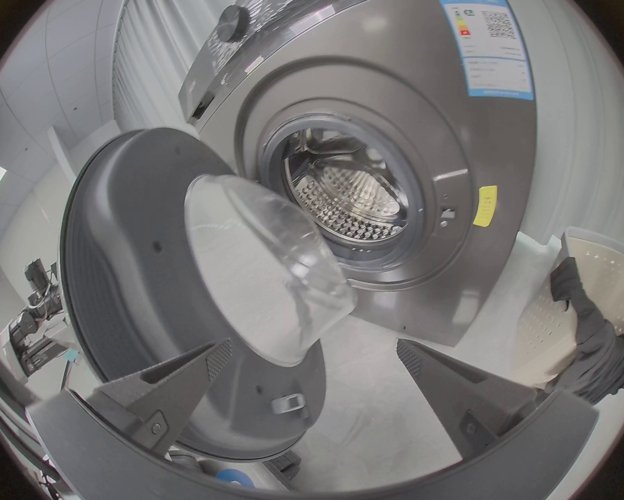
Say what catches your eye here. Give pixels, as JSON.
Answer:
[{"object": "basket", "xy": [599, 276]}, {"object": "door", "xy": [117, 263]}, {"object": "garment", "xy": [592, 330]}]

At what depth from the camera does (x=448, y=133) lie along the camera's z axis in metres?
0.135

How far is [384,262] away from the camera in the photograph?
0.332 m

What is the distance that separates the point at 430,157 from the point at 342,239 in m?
0.309

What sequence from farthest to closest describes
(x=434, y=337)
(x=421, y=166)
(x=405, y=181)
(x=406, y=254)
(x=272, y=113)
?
(x=434, y=337), (x=406, y=254), (x=272, y=113), (x=405, y=181), (x=421, y=166)

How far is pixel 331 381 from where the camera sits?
1.614 feet

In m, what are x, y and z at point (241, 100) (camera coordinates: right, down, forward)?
(-0.113, -0.243, 0.225)

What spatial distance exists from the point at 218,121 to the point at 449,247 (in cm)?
47.0

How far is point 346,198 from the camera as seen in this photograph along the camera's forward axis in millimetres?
600

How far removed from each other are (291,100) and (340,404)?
0.712 meters

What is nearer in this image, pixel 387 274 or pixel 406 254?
pixel 406 254

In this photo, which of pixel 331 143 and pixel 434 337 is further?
pixel 331 143

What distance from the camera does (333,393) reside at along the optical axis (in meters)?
0.459

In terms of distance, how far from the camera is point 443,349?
0.419 m

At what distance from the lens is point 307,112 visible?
0.206 metres

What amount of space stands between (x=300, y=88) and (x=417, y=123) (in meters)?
0.150

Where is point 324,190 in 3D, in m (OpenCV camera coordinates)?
(0.046, -0.217, 0.641)

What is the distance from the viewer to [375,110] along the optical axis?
0.163 meters
